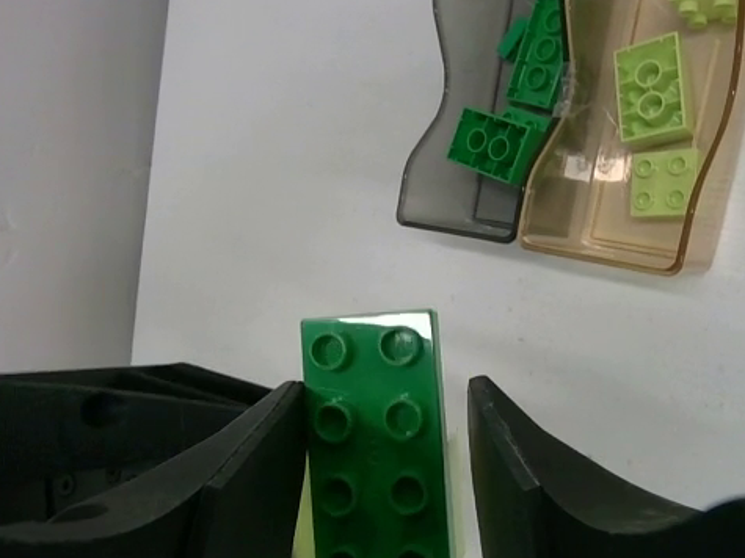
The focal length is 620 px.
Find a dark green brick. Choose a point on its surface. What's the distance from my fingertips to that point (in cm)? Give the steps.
Where the fingertips would meet: pixel (387, 390), depth ≈ 14.9 cm
Dark green brick: pixel (383, 471), depth ≈ 13.3 cm
Forward = object depth - fingertip depth = 13.3 - 14.9 = -1.6 cm
Right of the fingertips ≈ 0.0 cm
Down from the fingertips ≈ 1.5 cm
Total distance = √(forward² + right² + down²) = √((-1.6)² + 0.0² + 1.5²) = 2.2 cm
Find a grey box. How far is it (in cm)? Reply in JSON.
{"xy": [438, 204], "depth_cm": 37.1}
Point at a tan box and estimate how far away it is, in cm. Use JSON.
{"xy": [712, 102], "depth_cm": 30.5}
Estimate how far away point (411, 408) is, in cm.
13.1
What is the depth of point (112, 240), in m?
0.740
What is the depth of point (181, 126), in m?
0.615
